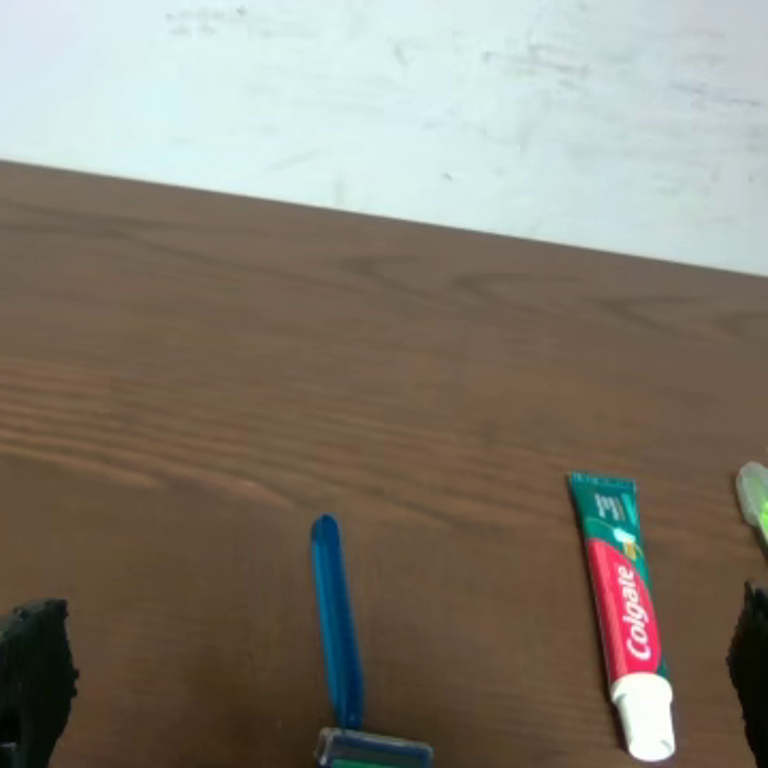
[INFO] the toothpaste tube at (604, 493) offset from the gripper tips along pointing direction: 212 millimeters
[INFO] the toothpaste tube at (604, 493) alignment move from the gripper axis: 106 millimeters to the right / 125 millimeters down
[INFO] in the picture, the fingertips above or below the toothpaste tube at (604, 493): below
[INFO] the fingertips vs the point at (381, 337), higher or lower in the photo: lower
